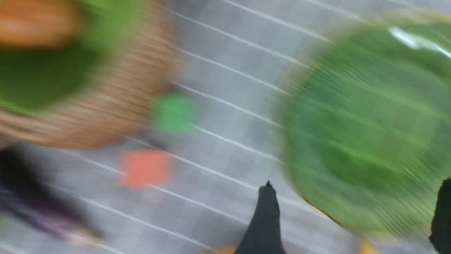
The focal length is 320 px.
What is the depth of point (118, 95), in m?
0.254
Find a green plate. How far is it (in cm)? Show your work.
Pixel: (368, 126)
Edge pixels: (368, 29), (368, 232)
Size in pixels = 232 − 29 = 203 px
True size ≈ 21.0 cm
Distance from the camera = focal length × true size ÷ size in pixels = 320 × 21.0 ÷ 203 = 33.1 cm
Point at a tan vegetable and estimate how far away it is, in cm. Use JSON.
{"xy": [39, 22], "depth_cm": 31.7}
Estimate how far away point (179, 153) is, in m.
0.366
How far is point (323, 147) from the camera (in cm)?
35.0
